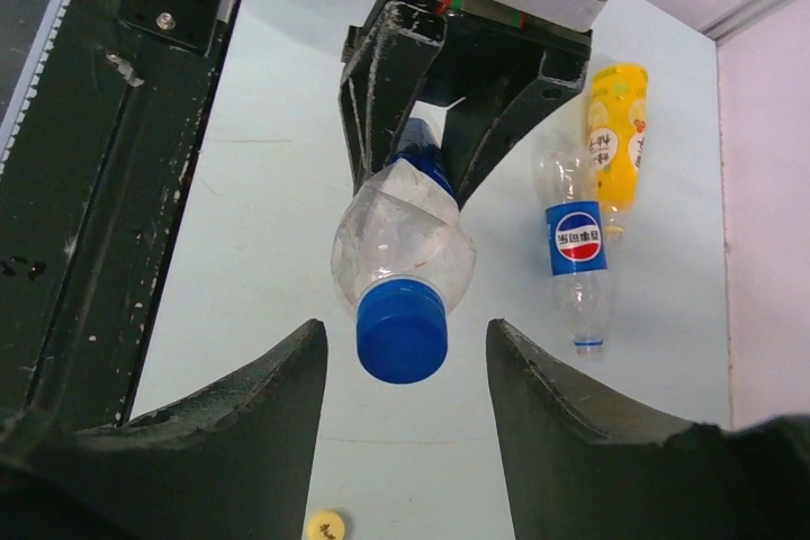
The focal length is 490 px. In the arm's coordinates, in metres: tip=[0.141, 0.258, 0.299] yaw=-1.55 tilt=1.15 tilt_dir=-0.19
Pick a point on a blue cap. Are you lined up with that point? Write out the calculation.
Blue cap: at (401, 312)
Going straight down, the gripper lands at: (404, 328)
Gap right in the picture ≈ -0.001 m
Gap up in the picture ≈ 0.005 m
Picture right, in the arm's axes = (cos(yaw), sin(yaw)) = (cos(-1.55), sin(-1.55)) = (0.021, -1.000)
Picture up, in the arm's axes = (-sin(yaw), cos(yaw)) = (1.000, 0.021)
Move = gap right × picture right + gap up × picture up = -0.001 × (0.021, -1.000) + 0.005 × (1.000, 0.021) = (0.005, 0.001) m
Goal = tip + move = (0.141, 0.258) + (0.005, 0.001) = (0.146, 0.259) m
Length of the move = √(0.005² + 0.001²) = 0.005 m
Lined up (within 0.02 m)? 0.005 < 0.02, so yes
